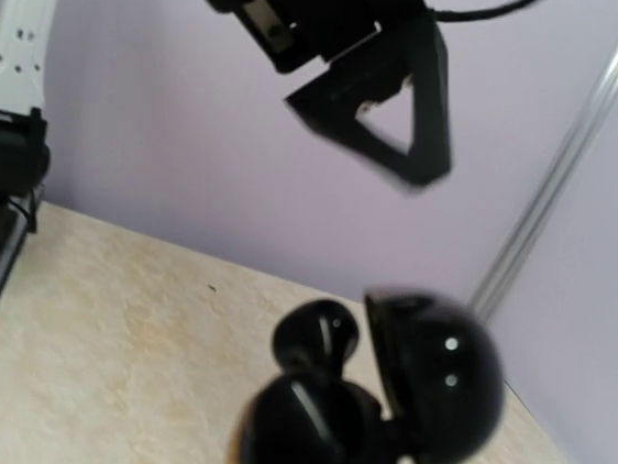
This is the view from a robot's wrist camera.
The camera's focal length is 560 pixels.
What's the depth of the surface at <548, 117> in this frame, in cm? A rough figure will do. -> The surface at <548, 117> sits about 86 cm away.
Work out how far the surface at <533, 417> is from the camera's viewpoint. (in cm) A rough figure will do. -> 76 cm.
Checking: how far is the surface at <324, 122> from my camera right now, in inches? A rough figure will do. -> Estimated at 8 in.
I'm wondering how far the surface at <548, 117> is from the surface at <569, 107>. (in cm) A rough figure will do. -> Around 4 cm.
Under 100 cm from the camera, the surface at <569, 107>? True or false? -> True.
